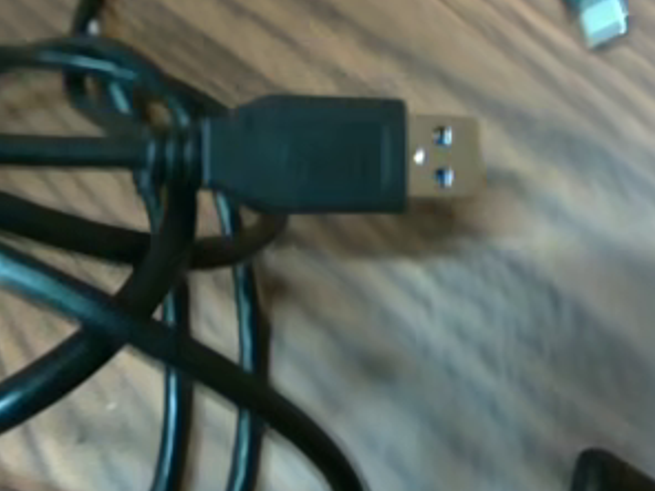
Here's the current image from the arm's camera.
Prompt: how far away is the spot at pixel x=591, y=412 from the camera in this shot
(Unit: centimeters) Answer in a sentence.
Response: The photo places the spot at pixel x=591, y=412 at a depth of 13 cm.

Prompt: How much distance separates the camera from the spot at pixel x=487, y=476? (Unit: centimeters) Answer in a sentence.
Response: The distance from the camera to the spot at pixel x=487, y=476 is 13 cm.

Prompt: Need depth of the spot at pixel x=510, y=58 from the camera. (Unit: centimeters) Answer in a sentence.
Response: The photo places the spot at pixel x=510, y=58 at a depth of 14 cm.

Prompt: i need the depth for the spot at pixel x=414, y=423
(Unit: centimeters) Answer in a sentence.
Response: Seen from the camera, the spot at pixel x=414, y=423 lies at a depth of 13 cm.

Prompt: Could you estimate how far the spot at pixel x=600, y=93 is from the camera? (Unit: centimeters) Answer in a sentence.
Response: In this image, the depth of the spot at pixel x=600, y=93 is roughly 14 cm.

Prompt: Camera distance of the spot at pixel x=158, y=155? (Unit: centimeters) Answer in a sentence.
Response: From where the picture was taken, the spot at pixel x=158, y=155 is about 10 cm away.

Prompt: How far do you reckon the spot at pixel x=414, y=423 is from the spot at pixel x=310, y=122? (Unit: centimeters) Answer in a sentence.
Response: The direct distance between the spot at pixel x=414, y=423 and the spot at pixel x=310, y=122 works out to 6 cm.

